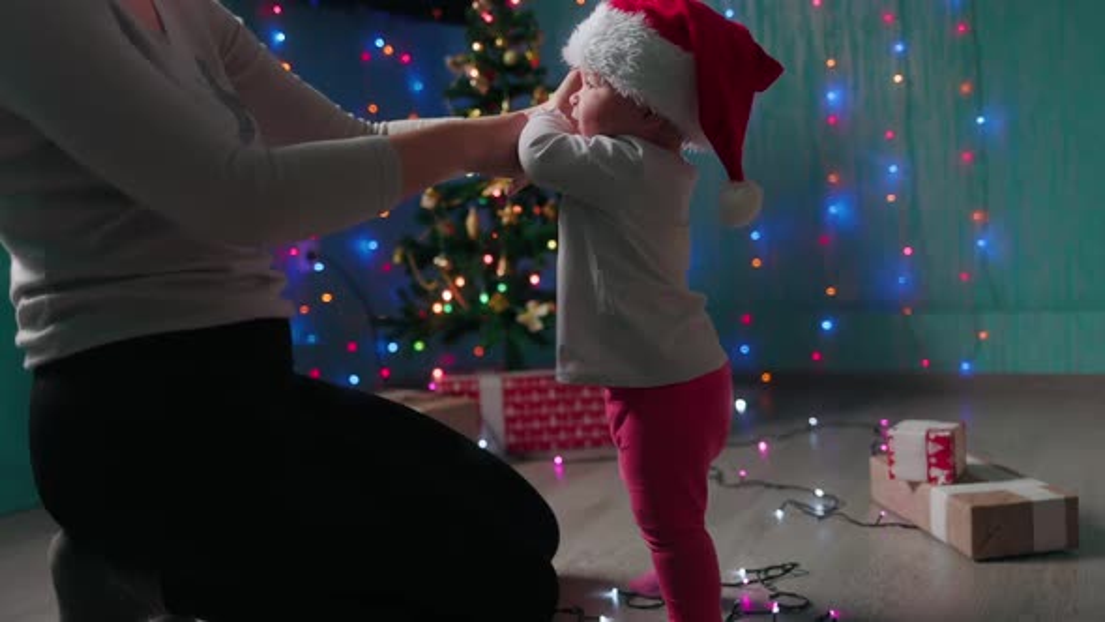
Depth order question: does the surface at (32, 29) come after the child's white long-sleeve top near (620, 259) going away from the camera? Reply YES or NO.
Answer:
NO.
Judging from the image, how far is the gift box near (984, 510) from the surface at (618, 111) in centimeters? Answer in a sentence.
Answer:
In the real scene, the gift box near (984, 510) and the surface at (618, 111) are separated by 79 cm, point to point.
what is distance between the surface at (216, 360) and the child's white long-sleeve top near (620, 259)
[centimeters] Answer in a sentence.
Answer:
Going straight from the surface at (216, 360) to the child's white long-sleeve top near (620, 259) covers 47 cm.
